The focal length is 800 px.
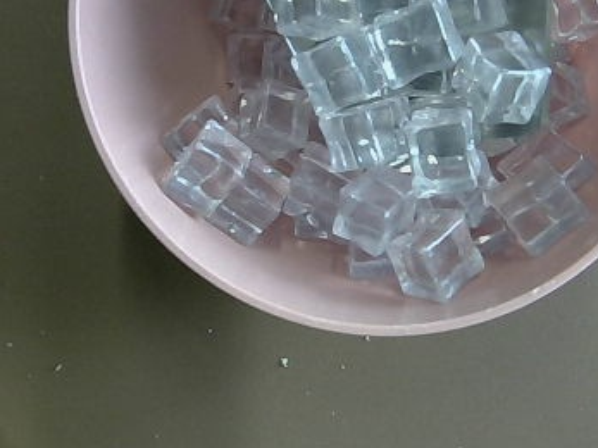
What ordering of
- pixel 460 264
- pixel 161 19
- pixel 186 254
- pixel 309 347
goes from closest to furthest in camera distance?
pixel 186 254
pixel 460 264
pixel 161 19
pixel 309 347

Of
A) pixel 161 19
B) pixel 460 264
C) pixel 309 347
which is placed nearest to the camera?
pixel 460 264

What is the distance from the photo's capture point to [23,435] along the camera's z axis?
35.6cm

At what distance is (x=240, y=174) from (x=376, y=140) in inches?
2.02

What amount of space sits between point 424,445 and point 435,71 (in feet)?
0.58

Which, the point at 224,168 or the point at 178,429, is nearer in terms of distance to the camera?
the point at 224,168

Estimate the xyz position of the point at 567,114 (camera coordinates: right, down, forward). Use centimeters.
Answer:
(10.3, -4.2, 30.3)

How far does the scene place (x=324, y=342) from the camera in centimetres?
35.2

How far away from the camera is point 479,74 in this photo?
0.26 m

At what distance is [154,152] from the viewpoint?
28.7 centimetres

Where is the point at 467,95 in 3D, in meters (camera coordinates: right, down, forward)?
(0.056, -0.042, 0.260)

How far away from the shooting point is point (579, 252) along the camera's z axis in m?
0.25

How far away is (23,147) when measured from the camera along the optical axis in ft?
1.15

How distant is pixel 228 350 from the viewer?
1.157 ft

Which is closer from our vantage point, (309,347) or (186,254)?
(186,254)

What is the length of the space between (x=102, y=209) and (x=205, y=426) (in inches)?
4.16

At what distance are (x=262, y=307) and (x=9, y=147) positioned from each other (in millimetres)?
164

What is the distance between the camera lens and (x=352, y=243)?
0.30m

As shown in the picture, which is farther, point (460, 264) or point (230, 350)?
point (230, 350)

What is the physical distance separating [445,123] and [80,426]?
213 mm

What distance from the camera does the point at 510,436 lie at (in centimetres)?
35.2

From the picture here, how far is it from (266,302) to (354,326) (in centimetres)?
2.9

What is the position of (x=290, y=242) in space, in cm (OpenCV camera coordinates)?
(-0.3, 0.7, 31.0)
